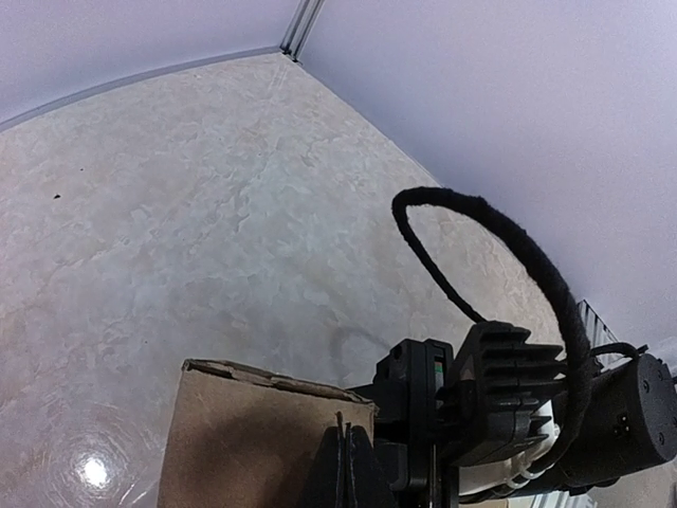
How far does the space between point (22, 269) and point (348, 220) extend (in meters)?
0.341

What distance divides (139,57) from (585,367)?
1.883 ft

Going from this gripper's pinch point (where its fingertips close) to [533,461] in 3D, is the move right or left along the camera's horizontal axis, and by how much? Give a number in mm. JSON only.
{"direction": "right", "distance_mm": 60}

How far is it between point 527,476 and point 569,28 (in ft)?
1.833

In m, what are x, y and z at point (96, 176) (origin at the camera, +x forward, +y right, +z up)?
(0.313, -0.242, 0.078)

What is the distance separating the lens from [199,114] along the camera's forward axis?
42.3cm

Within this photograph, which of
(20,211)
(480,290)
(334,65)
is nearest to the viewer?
(20,211)

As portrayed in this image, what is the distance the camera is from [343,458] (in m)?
0.076

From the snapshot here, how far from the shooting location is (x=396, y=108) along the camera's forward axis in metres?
0.632

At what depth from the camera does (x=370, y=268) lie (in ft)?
1.317

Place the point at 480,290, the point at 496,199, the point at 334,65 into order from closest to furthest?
the point at 480,290 < the point at 496,199 < the point at 334,65

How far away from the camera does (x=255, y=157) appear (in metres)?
0.420

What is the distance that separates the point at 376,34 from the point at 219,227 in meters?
0.463

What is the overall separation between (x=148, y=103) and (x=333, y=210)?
270 mm

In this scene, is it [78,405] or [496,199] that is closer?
[78,405]

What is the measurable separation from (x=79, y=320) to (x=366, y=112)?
59.4 cm

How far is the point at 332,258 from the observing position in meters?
0.386

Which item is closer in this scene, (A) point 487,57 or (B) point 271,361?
(B) point 271,361

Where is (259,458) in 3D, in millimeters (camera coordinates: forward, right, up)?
(102, -25, -63)

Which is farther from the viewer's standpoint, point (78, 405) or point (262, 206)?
point (262, 206)

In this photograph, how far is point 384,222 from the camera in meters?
0.453

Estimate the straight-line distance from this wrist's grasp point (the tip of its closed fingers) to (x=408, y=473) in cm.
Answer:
5.9

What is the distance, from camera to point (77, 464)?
0.605 ft

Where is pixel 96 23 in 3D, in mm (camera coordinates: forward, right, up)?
(323, -293, 278)

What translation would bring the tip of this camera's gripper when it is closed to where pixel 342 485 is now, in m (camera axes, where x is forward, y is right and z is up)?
(-0.028, -0.001, 0.004)

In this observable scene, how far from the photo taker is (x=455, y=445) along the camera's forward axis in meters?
0.103

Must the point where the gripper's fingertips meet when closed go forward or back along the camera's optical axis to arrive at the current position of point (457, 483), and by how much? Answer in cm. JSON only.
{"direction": "forward", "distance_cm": 3.5}
